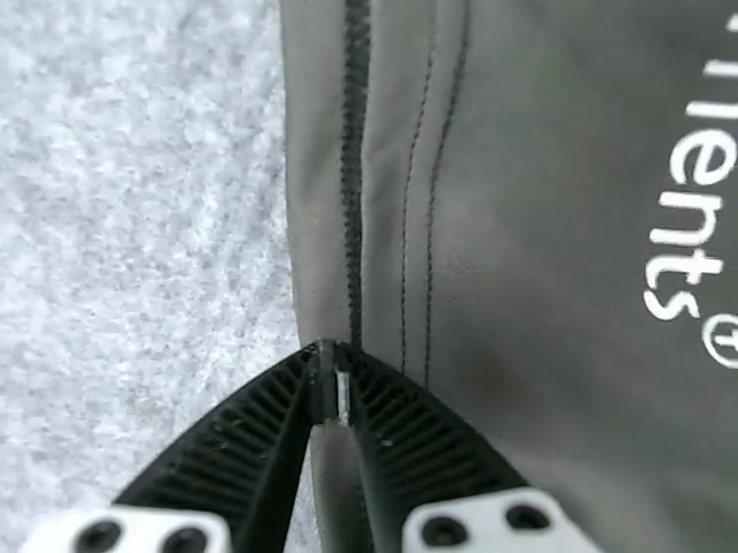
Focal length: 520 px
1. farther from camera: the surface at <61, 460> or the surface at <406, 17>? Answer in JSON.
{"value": "surface at <61, 460>"}
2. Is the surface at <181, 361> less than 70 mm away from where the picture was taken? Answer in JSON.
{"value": false}
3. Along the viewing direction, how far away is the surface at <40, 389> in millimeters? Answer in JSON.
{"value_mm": 137}
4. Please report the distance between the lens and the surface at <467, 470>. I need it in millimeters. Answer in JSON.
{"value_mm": 86}
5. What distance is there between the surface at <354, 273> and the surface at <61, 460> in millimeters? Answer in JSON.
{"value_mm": 98}
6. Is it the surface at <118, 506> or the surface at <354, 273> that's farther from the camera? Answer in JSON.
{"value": "surface at <354, 273>"}
